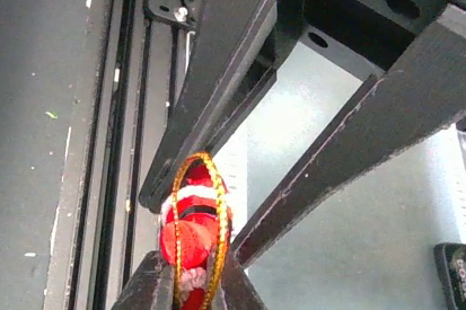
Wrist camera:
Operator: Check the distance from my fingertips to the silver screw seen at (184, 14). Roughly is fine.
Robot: It's 38 cm.
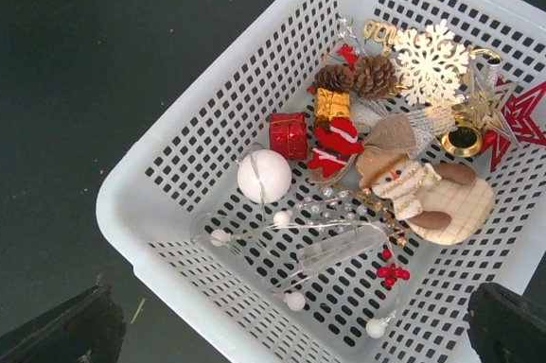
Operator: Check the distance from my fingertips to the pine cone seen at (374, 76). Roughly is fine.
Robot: It's 30 cm.
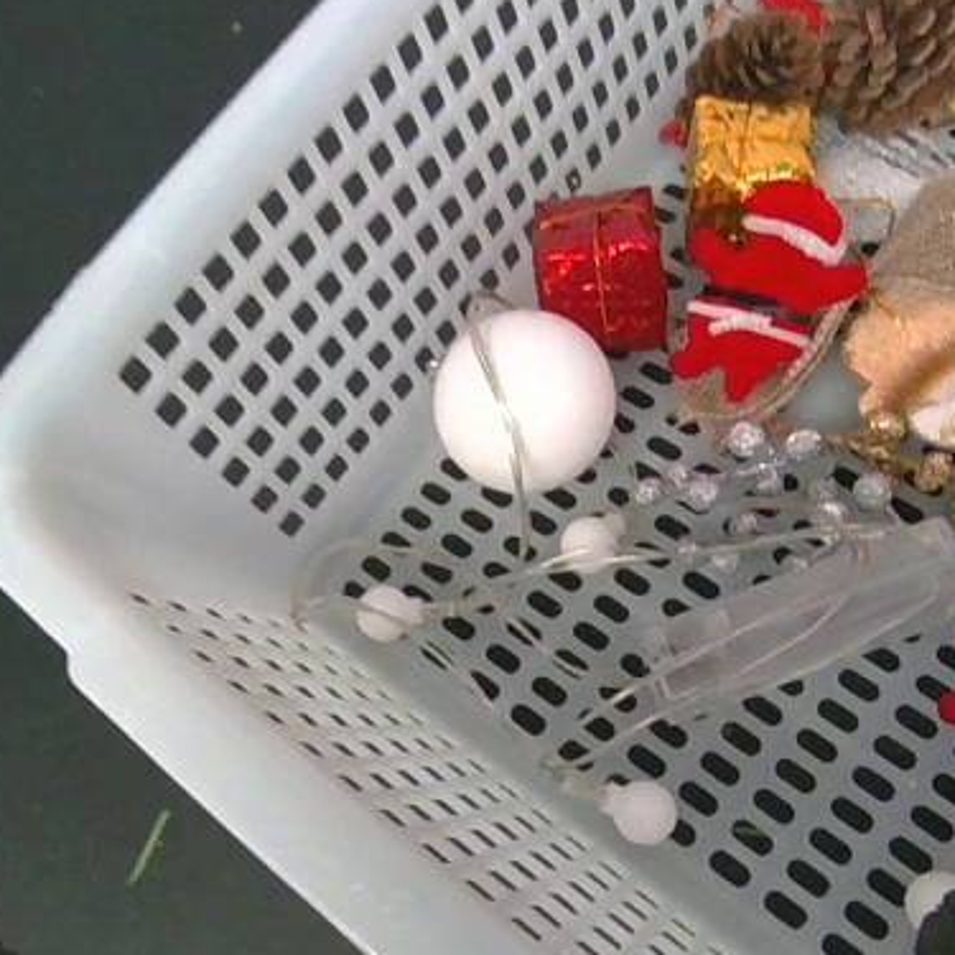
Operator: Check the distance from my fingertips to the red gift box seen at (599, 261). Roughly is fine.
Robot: It's 21 cm.
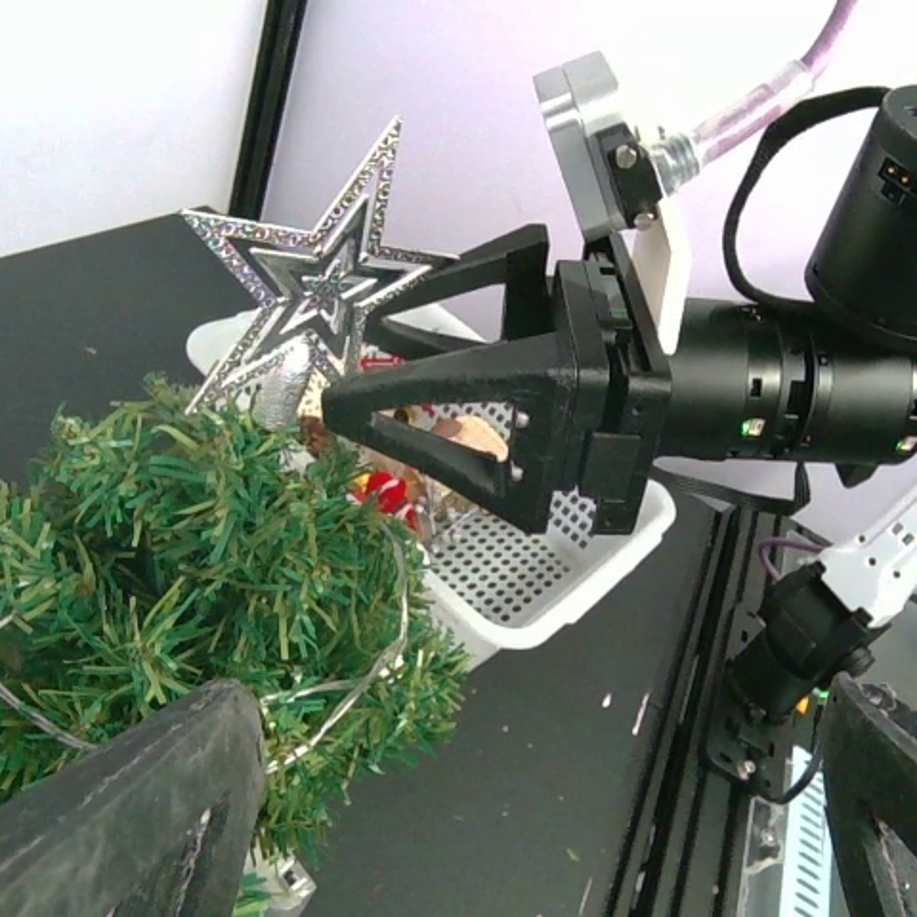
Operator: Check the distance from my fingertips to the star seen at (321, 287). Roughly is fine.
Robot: It's 15 cm.
